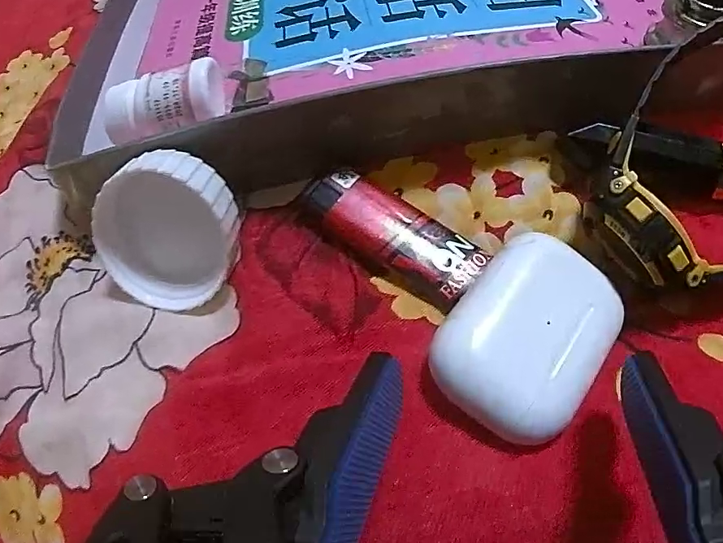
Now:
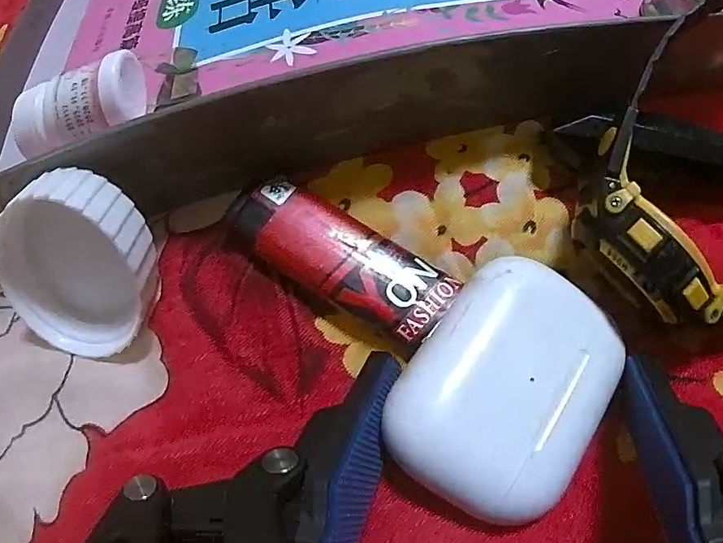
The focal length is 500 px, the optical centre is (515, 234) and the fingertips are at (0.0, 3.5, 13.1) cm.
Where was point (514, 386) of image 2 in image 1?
[534, 327]
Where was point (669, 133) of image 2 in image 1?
[663, 139]
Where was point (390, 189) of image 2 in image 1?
[435, 182]
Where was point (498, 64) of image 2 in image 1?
[523, 84]
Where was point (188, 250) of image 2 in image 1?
[263, 222]
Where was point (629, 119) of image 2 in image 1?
[631, 124]
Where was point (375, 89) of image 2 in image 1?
[422, 101]
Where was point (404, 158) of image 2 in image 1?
[446, 157]
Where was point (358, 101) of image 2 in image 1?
[408, 110]
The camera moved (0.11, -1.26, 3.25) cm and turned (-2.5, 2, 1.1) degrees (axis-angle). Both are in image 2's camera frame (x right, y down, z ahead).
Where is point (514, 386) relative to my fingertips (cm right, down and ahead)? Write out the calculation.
Same point in image 1: (534, 327)
Lens distortion: small
Corrected for the turn = (534, 327) rotated by (2.5, -2, -1.1) degrees = (518, 304)
Parallax in y = 304 − 386 = -82 px
Pixels from centre = 304 − 234 = 70 px
Depth = (focal length × move down − pixels from centre × move ahead) ÷ parallax = (500 × (-1.26) − 70 × 3.25) ÷ (-82) = (-630 − 227.5) ÷ (-82) = -857.5 ÷ (-82) = 10.5 cm
Right of the camera = (x − centre x) × depth ÷ focal length = (514 − 515) × 10.5 ÷ 500 = 0.0 cm
Down from the camera = (y − centre y) × depth ÷ focal length = (386 − 234) × 10.5 ÷ 500 = 3.2 cm
From the fingertips = (right, down, depth) − fingertips = (0.0, 3.2, 10.5) − (0.0, 3.5, 13.1) = (0.0, -0.3, -2.6) cm
Is that point where the fingertips would close? yes
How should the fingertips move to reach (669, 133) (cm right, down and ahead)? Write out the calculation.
Same point in image 1: (663, 139)
Lens distortion: small
Corrected for the turn = (663, 139) rotated by (2.5, -2, -1.1) degrees = (643, 115)
Parallax in x = 643 − 669 = -26 px
Pixels from centre = 643 − 515 = 128 px
Depth = (focal length × move right − pixels from centre × move ahead) ÷ parallax = (500 × 0.11 − 128 × 3.25) ÷ (-26) = (55 − 416) ÷ (-26) = -361 ÷ (-26) = 13.9 cm
Right of the camera ≈ 4.5 cm
Down from the camera ≈ -2.9 cm
From the fingertips = (right, down, depth) − fingertips = (4.5, -2.9, 13.9) − (0.0, 3.5, 13.1) = (4.5, -6.4, 0.8) cm
Is that point where the fingertips would close? no
